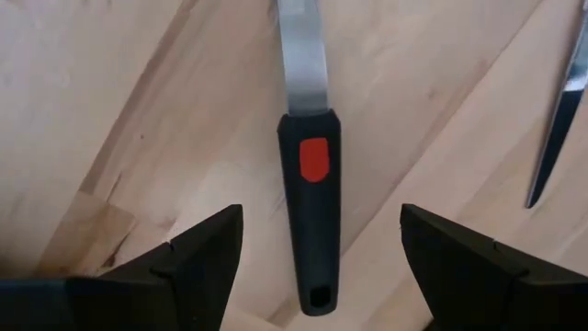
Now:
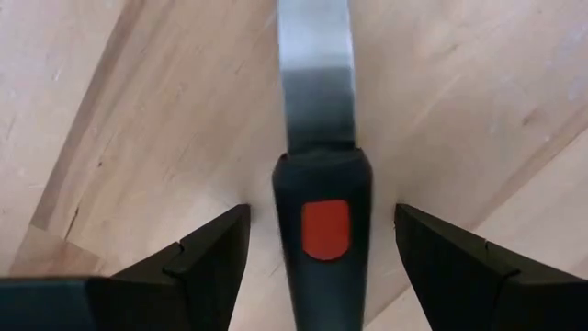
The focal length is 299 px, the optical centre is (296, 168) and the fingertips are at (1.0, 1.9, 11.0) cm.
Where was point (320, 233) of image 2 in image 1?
[314, 161]
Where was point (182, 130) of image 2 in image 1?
[206, 110]
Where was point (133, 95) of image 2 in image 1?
[172, 86]
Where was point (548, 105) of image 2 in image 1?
[441, 84]
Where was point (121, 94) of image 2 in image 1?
[163, 85]
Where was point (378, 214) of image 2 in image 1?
[344, 156]
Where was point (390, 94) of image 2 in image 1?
[346, 81]
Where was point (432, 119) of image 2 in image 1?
[372, 97]
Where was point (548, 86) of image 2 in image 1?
[439, 72]
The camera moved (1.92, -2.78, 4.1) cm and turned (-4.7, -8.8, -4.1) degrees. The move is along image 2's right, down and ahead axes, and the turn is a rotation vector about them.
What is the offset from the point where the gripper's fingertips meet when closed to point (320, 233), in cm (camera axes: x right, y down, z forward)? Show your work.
Match in image 1: (314, 161)
Lens distortion: small
With the camera's turn undone = (314, 161) rotated by (4.7, 8.8, 4.1) degrees = (362, 139)
Disparity in y = 139 - 233 = -94 px
Pixels from centre = 139 - 168 = -29 px
Depth = (focal length · move down - pixels from centre · move ahead) / disparity = (299 · (-2.78) - (-29) · 4.1) / (-94) = (-831.22 - (-118.9)) / (-94) = -712.32 / (-94) = 7.6 cm
Right of the camera = (x - centre x) · depth / focal length = (320 - 296) · 7.6 / 299 = 0.6 cm
Down from the camera = (y - centre y) · depth / focal length = (233 - 168) · 7.6 / 299 = 1.7 cm
Offset = (right, down, depth) - fingertips = (0.6, 1.7, 7.6) - (1.0, 1.9, 11.0) = (-0.4, -0.2, -3.4) cm
Between the fingers? maybe
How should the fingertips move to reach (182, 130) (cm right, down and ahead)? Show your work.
Match in image 1: (206, 110)
Lens distortion: small
With the camera's turn undone = (206, 110) rotated by (4.7, 8.8, 4.1) degrees = (258, 82)
Disparity in x = 258 - 182 = 76 px
Pixels from centre = 258 - 296 = -38 px
Depth = (focal length · move right - pixels from centre · move ahead) / disparity = (299 · 1.92 - (-38) · 4.1) / 76 = (574.08 - (-155.8)) / 76 = 729.88 / 76 = 9.6 cm
Right of the camera = (x - centre x) · depth / focal length = (182 - 296) · 9.6 / 299 = -3.7 cm
Down from the camera = (y - centre y) · depth / focal length = (130 - 168) · 9.6 / 299 = -1.2 cm
Offset = (right, down, depth) - fingertips = (-3.7, -1.2, 9.6) - (1.0, 1.9, 11.0) = (-4.7, -3.1, -1.4) cm
Between the fingers? no
